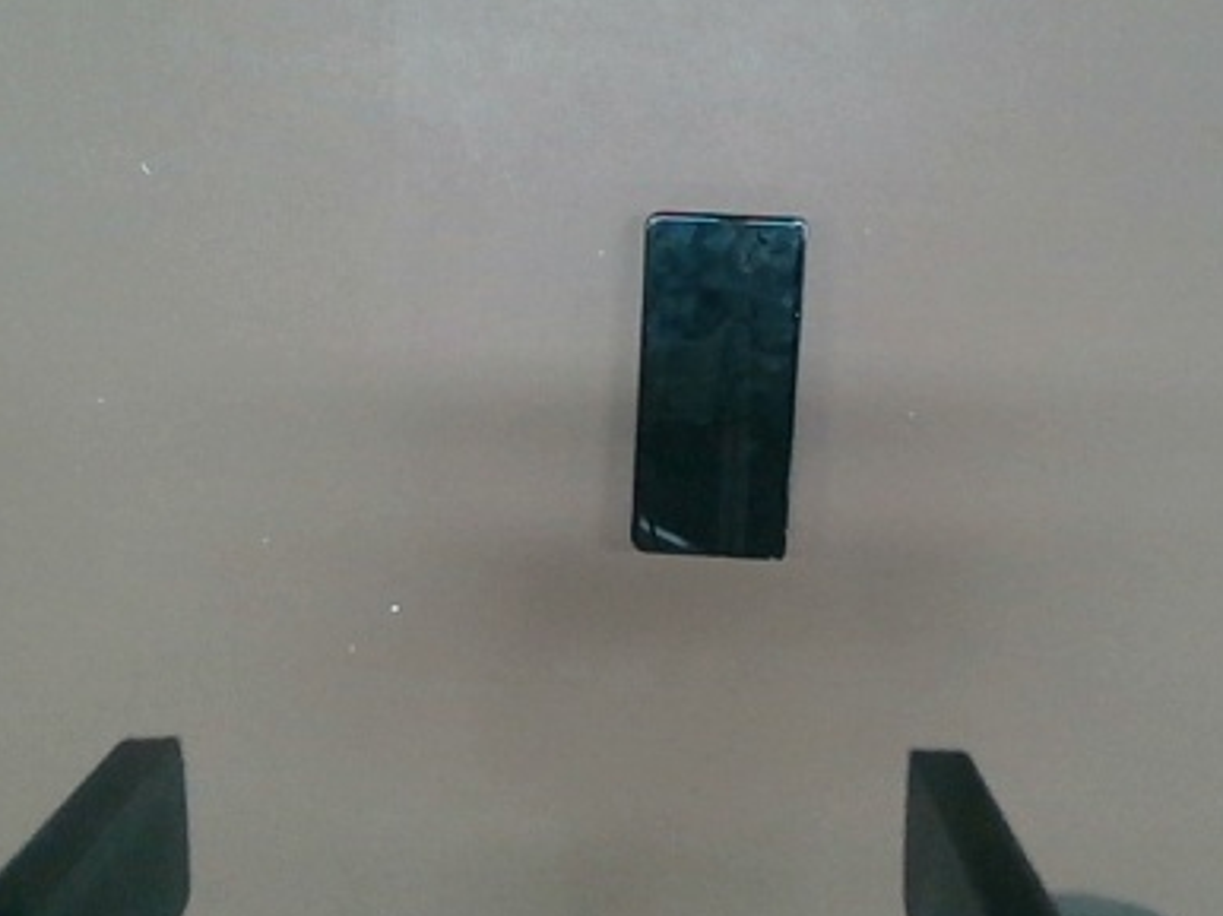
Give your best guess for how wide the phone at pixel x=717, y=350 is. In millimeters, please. Approximately 69 millimeters.
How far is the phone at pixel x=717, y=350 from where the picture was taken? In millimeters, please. The phone at pixel x=717, y=350 sits about 560 millimeters away.
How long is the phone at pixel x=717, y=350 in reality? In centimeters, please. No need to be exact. Roughly 16 centimeters.
